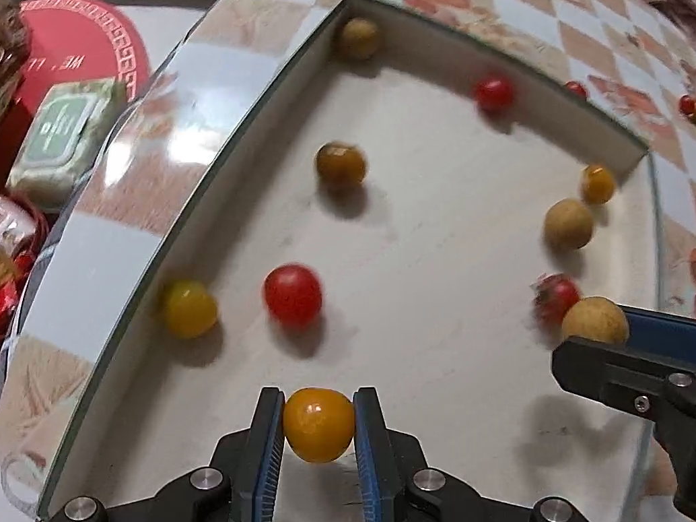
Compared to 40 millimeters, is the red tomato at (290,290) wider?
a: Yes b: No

b

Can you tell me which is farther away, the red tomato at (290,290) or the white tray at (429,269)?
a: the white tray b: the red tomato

a

